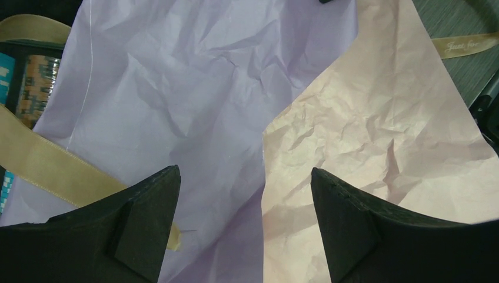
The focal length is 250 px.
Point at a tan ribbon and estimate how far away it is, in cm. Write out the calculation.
Pixel: (456, 46)
Endpoints: (465, 36), (467, 55)
Span in the image = √((467 - 465)² + (55 - 36)²) = 19 px
True span ≈ 2.3 cm
Depth = focal length · true span / span in the image = 250 · 2.3 / 19 = 30.3 cm
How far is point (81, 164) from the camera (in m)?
0.169
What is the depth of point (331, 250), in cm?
11.6
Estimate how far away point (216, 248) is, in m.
0.226
